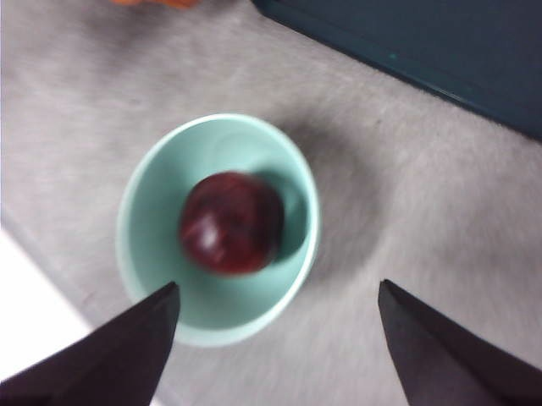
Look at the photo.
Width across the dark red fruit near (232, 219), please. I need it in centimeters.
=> About 5.6 centimeters across.
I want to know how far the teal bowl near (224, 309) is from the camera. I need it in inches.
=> 8.5 inches.
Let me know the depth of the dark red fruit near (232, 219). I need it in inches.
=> That's 7.9 inches.
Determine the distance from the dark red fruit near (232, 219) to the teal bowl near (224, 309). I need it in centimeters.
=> Around 5.4 centimeters.
